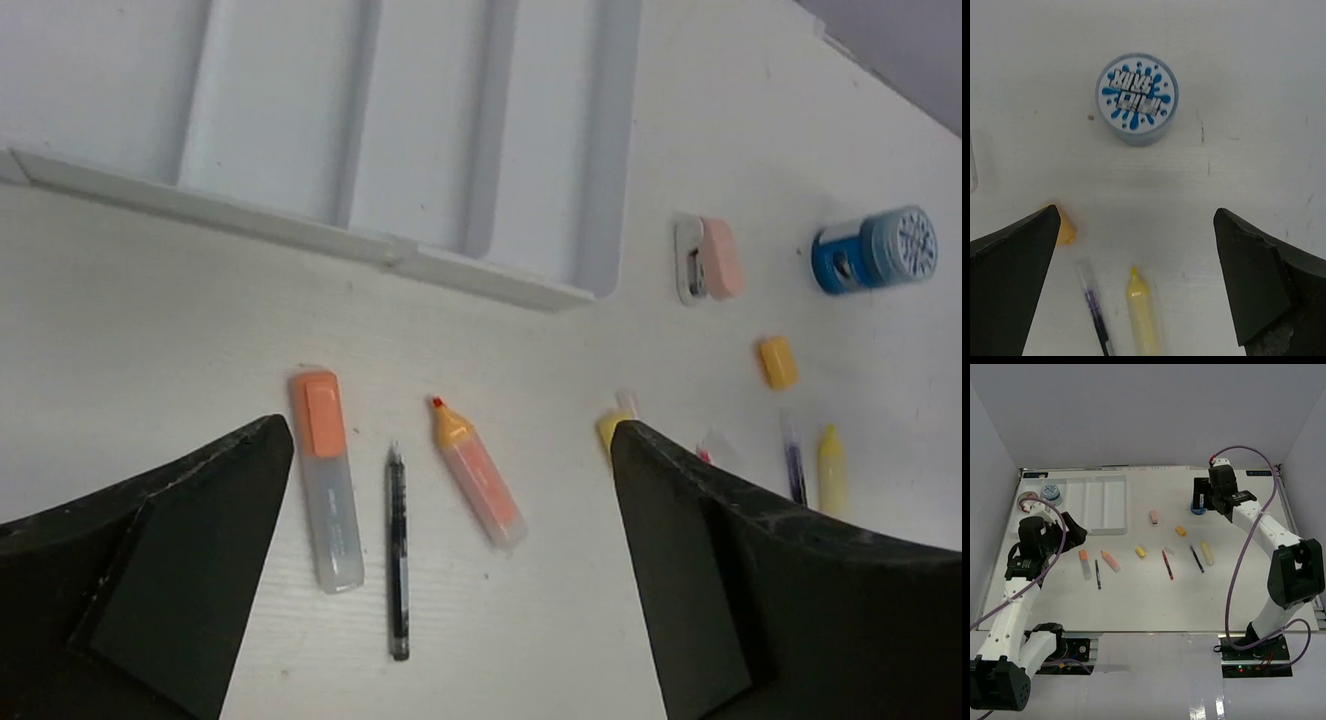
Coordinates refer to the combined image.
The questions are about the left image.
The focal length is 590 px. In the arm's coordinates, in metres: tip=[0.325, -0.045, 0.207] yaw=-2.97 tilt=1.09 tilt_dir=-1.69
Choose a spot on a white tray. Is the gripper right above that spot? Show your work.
White tray: at (422, 136)
Going straight down, the gripper lands at: (297, 436)
Offset right in the image ≈ 0.066 m
Offset up in the image ≈ 0.181 m
Image right, in the arm's axes = (cos(yaw), sin(yaw)) = (cos(-2.97), sin(-2.97)) = (-0.985, -0.171)
Image up, in the arm's axes = (-sin(yaw), cos(yaw)) = (0.171, -0.985)
Move = offset right * image right + offset up * image up = 0.066 * (-0.985, -0.171) + 0.181 * (0.171, -0.985) = (-0.034, -0.190) m
Goal = tip + move = (0.325, -0.045) + (-0.034, -0.190) = (0.291, -0.235) m
Distance to move = sqrt((-0.034)^2 + (-0.190)^2) = 0.193 m
Lined up (within 0.02 m)? 0.193 >= 0.02, so no
